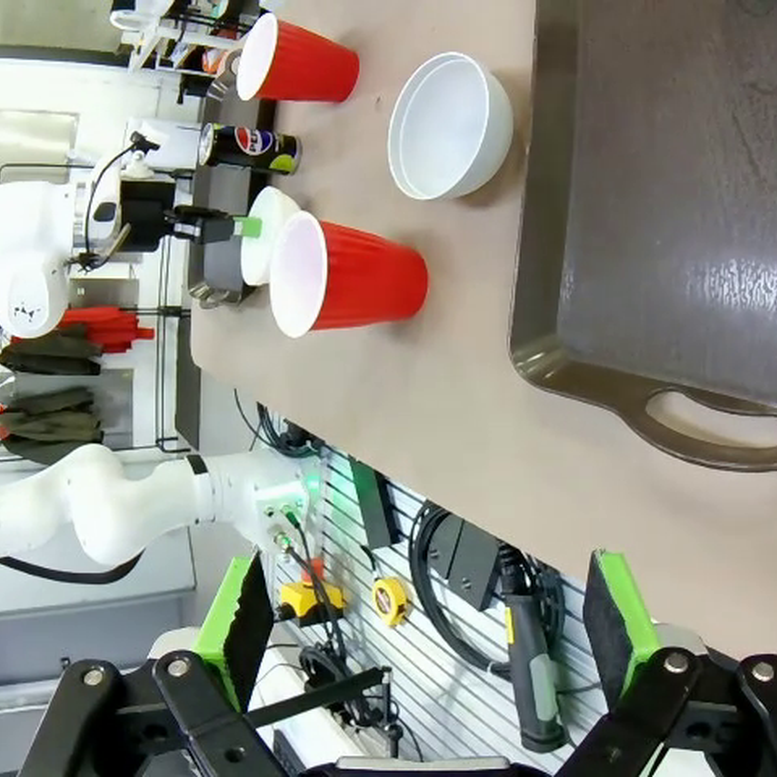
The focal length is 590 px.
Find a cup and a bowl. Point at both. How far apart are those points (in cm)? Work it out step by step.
Cup: pixel (337, 275), depth ≈ 41.4 cm
Bowl: pixel (452, 114), depth ≈ 43.2 cm
Gap in the image plane ≈ 16.4 cm
Depth gap = 43.2 - 41.4 = 1.8 cm
Straight-line distance = √(gap in the image plane² + depth gap²) = √(16.4² + 1.8²) = 16.5 cm
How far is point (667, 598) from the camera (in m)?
0.314
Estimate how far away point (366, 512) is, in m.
0.827
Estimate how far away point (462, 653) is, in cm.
68.4
